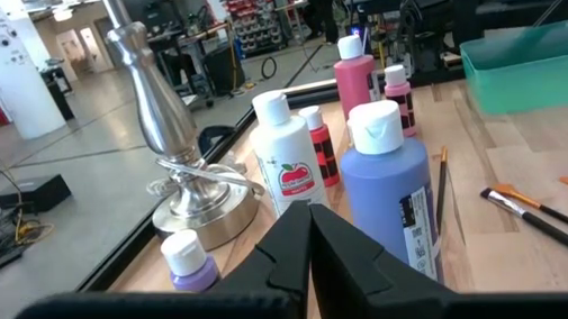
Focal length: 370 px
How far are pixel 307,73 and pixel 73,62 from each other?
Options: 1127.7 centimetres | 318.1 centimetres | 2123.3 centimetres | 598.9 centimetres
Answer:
318.1 centimetres
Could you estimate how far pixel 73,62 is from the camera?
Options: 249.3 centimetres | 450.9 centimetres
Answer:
450.9 centimetres
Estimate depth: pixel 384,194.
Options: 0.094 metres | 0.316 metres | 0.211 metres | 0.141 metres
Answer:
0.211 metres
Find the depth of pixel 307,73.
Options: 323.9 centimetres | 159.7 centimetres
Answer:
323.9 centimetres
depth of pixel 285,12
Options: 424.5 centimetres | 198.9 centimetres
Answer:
424.5 centimetres
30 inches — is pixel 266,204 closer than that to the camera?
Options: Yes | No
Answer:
Yes
